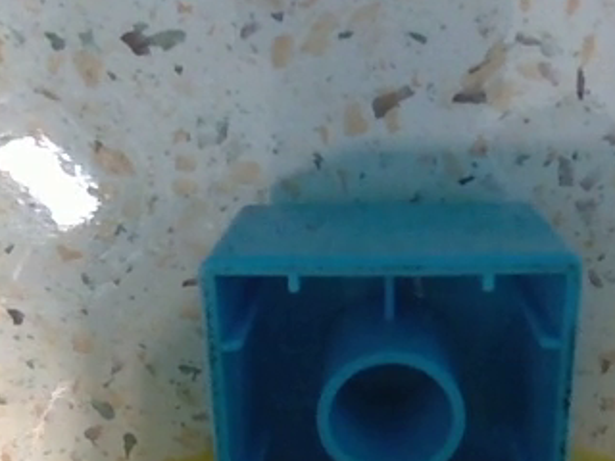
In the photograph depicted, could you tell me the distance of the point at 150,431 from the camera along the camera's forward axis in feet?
0.31

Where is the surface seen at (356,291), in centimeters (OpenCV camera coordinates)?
(0.5, 0.6, 7.8)

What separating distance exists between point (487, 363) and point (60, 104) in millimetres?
54

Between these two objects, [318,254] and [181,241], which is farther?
[181,241]

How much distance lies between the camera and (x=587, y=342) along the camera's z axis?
0.282 ft

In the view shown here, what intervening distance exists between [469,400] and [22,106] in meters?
0.06

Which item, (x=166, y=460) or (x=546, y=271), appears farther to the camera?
(x=166, y=460)

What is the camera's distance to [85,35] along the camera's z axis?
0.08 metres

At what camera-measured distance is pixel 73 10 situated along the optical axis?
0.08 meters

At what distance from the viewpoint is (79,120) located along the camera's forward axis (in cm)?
8.4

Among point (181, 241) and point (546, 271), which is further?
point (181, 241)

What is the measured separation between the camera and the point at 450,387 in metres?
0.07

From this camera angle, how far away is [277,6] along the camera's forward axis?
7.9 cm

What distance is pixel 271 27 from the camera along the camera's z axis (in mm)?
79

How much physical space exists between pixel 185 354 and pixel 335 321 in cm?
2.2

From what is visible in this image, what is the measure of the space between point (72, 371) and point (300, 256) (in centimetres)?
4.1

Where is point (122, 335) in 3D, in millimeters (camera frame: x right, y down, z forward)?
(-21, 12, 90)

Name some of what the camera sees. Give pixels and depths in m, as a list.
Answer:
- blue brick [387, 404]: 0.076 m
